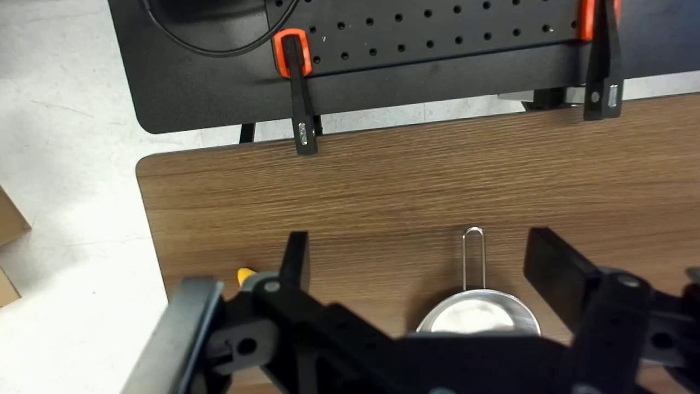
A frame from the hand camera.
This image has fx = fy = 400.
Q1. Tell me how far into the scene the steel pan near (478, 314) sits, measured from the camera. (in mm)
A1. About 444 mm.

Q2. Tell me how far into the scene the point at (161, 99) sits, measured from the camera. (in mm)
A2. About 377 mm.

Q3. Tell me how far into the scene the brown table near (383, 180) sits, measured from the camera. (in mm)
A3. About 403 mm.

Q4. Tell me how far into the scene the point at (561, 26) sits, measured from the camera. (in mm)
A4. About 340 mm.

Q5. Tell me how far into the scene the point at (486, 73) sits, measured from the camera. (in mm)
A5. About 357 mm.

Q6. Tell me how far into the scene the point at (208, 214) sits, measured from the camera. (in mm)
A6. About 416 mm.

